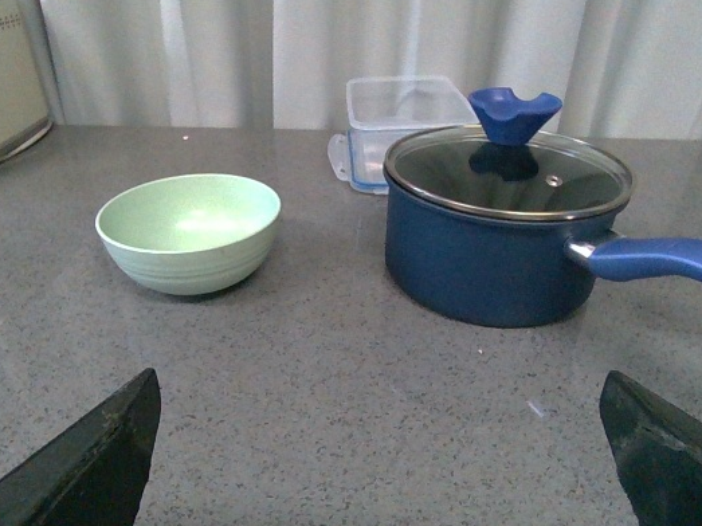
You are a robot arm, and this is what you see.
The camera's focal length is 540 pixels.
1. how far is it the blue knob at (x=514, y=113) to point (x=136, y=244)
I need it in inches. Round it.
11 in
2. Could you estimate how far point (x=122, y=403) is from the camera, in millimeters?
85 mm
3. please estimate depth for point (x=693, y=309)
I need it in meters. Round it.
0.39 m
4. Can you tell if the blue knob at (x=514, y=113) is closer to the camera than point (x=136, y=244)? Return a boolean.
true
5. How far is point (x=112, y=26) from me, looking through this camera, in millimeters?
690 mm
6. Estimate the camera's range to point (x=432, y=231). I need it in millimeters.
346 mm
